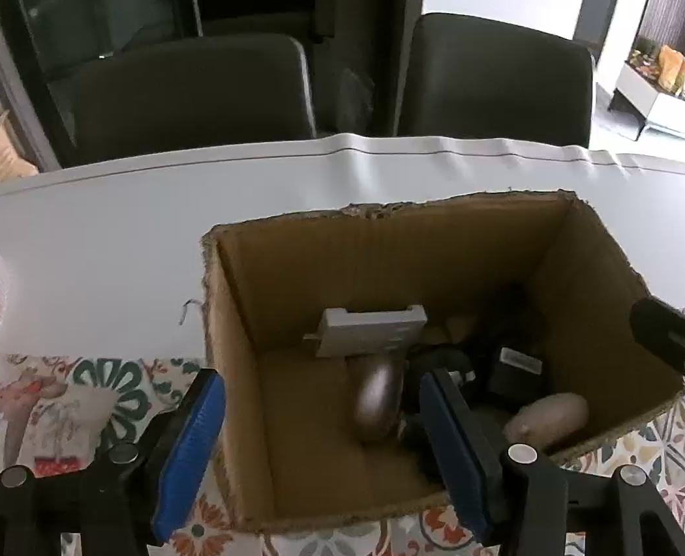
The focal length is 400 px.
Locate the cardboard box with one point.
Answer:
[235, 354]

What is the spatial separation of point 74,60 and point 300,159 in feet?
4.315

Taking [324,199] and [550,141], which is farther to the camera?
[550,141]

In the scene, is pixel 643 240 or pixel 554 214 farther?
pixel 643 240

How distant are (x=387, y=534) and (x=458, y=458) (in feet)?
0.697

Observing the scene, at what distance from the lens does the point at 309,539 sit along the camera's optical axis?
23.8cm

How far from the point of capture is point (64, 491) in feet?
0.199

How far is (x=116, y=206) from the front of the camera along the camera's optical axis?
0.421 m

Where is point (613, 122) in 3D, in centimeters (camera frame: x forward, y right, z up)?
(206.0, 180.4, 101.6)

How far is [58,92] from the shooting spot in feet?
3.857

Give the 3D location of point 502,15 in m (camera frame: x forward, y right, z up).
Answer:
(1.066, 0.551, 0.879)

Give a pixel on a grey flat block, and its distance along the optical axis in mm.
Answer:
(369,331), 279 mm

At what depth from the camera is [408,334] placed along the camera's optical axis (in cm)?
29.1

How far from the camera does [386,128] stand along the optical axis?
150.4cm

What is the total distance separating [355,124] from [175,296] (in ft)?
4.838

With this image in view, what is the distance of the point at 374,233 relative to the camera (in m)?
0.220

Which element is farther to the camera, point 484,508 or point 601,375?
point 601,375

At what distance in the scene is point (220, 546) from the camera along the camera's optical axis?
0.752 feet

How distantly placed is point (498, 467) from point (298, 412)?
0.227m
